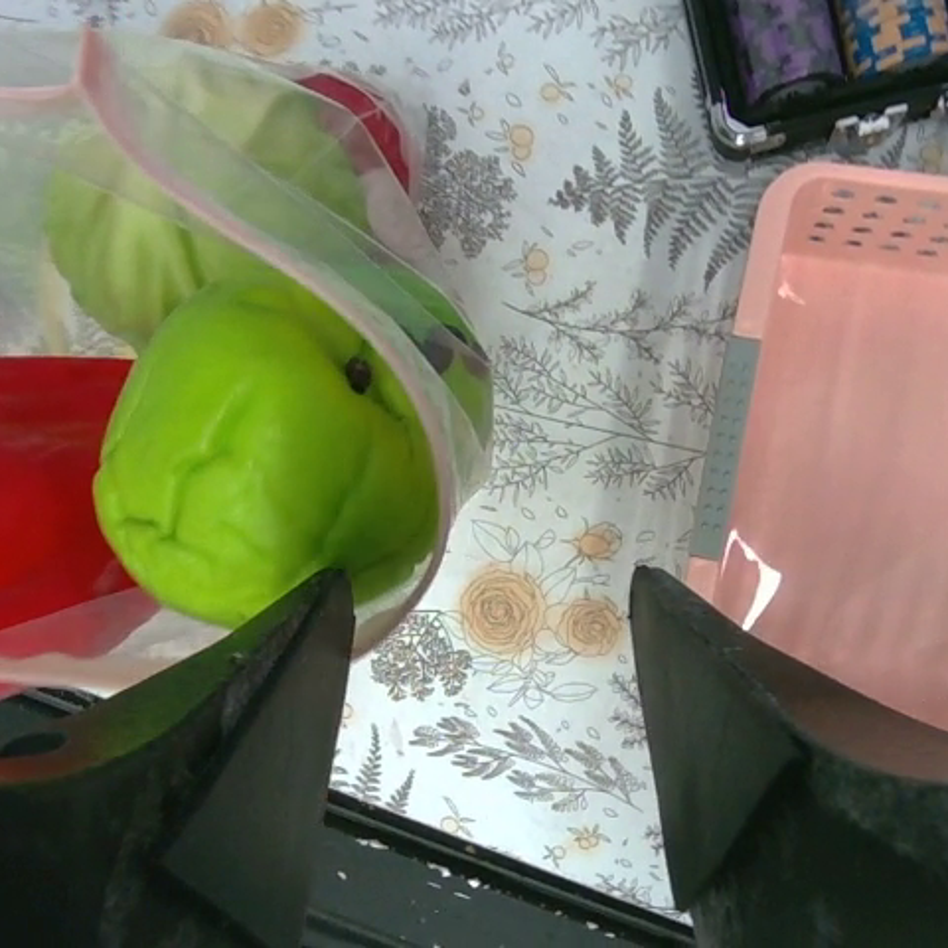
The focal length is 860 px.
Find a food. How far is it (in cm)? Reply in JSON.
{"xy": [267, 484], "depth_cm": 13.9}
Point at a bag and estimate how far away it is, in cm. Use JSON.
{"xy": [901, 60], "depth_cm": 33.2}
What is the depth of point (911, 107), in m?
0.34
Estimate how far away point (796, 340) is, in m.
0.38
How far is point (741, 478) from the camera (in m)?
0.38
